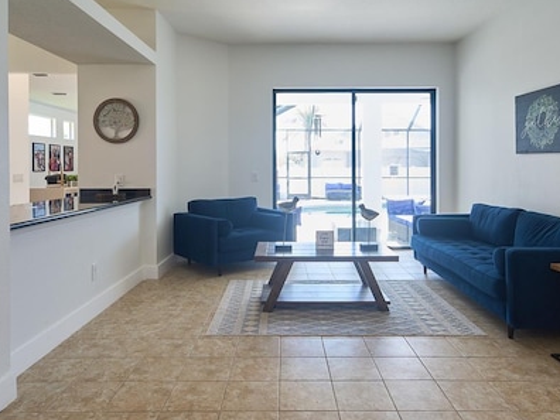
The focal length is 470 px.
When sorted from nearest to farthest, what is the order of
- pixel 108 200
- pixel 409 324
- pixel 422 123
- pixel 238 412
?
1. pixel 238 412
2. pixel 409 324
3. pixel 108 200
4. pixel 422 123

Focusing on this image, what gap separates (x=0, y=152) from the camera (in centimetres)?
237

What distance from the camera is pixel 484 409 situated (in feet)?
7.36

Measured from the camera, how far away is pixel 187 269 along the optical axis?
18.6 feet

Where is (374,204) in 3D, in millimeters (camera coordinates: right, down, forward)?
(1395, -85, 6762)

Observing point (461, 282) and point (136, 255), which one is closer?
point (461, 282)

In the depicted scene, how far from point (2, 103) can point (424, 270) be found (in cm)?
439

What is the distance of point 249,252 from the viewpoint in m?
5.50

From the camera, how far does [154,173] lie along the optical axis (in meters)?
5.10

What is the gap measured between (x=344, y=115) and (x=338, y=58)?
0.79 m

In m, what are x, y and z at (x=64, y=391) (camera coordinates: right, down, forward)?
(-1.13, 0.96, 2.59)

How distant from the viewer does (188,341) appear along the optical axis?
10.8 ft

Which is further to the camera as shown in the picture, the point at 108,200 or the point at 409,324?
the point at 108,200

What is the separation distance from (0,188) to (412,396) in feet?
7.54

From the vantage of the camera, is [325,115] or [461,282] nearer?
[461,282]

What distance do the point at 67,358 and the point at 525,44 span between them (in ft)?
15.5

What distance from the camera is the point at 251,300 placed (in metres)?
4.34

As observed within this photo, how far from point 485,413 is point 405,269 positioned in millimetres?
3462

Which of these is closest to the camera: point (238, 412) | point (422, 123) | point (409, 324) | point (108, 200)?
point (238, 412)

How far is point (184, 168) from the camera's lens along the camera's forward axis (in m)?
6.17

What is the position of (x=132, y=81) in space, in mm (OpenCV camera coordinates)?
(-1538, -1357, 5027)

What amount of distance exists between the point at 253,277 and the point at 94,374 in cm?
257

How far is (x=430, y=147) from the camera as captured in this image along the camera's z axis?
6.61 metres
